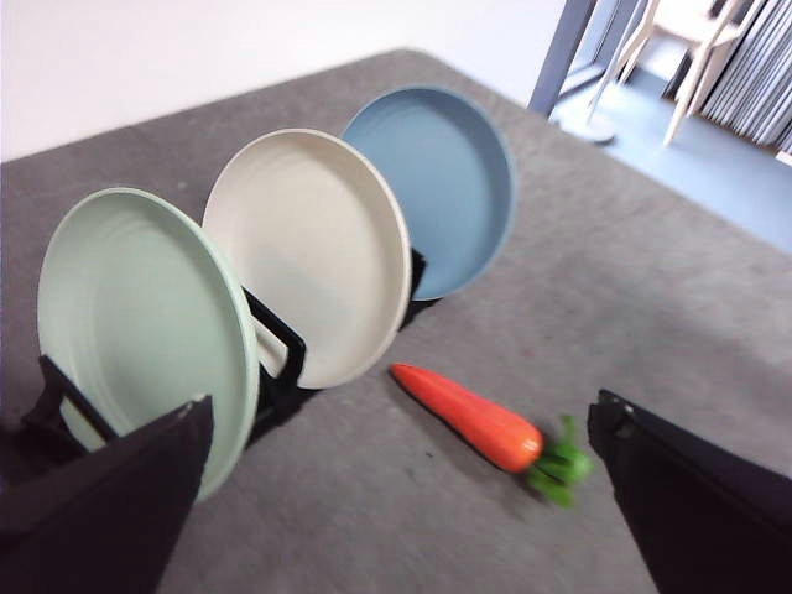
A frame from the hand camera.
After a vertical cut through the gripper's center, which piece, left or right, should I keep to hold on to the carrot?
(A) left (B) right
(B)
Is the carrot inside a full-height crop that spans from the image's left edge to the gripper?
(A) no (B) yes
(A)
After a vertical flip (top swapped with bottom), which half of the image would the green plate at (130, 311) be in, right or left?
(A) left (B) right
(A)
